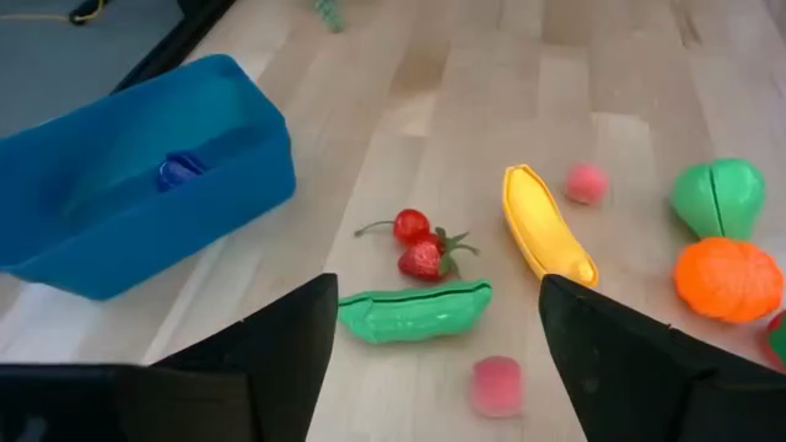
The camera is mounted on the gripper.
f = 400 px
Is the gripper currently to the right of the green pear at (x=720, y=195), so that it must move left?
no
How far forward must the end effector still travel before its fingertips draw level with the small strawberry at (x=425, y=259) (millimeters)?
128 mm
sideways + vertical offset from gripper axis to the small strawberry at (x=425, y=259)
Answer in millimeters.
right: 7 mm, down: 49 mm
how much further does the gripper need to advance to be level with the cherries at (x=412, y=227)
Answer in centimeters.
15.4 cm
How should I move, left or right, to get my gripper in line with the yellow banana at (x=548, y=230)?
right
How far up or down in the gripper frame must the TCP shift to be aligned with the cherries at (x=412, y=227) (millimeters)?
down: 37 mm
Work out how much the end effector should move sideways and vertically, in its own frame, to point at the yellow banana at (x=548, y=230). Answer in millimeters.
right: 83 mm, down: 31 mm
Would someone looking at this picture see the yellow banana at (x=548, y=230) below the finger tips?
no
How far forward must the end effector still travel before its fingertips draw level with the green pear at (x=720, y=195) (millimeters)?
142 mm
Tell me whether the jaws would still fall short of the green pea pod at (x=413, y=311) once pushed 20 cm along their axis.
no
